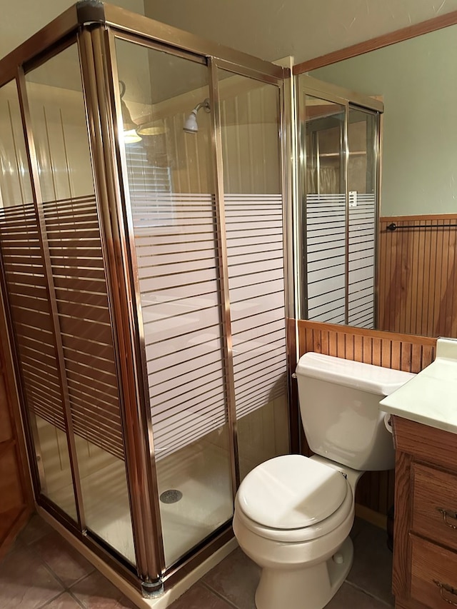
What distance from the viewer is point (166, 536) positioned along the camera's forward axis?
175 centimetres

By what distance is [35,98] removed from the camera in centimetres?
159

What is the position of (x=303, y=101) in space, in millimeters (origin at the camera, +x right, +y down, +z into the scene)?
(326, -880, 1914)

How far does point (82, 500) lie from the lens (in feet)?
6.44

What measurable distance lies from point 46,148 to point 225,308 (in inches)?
35.2

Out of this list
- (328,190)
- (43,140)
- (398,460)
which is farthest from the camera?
(328,190)

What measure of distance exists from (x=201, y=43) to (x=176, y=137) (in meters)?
0.32

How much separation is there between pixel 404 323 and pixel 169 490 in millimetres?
1141

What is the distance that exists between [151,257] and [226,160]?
1.72 ft

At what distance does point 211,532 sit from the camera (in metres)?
1.93

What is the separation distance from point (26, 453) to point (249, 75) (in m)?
2.03

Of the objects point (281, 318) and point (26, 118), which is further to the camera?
point (281, 318)

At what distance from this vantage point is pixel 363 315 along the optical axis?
187 cm

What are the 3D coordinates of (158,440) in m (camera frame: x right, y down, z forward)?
(-0.25, 0.50, 1.62)

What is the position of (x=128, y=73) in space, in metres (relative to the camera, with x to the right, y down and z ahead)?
(-0.31, -0.73, 1.40)

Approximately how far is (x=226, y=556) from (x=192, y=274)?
4.10ft

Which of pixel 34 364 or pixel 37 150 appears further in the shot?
pixel 34 364

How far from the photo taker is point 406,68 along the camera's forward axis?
1609mm

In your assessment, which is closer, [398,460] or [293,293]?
[398,460]

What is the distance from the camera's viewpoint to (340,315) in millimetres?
1954

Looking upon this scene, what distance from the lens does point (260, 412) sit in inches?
81.4

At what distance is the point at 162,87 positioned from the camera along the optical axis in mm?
1603

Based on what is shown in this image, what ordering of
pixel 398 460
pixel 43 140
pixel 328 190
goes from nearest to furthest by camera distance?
pixel 398 460, pixel 43 140, pixel 328 190
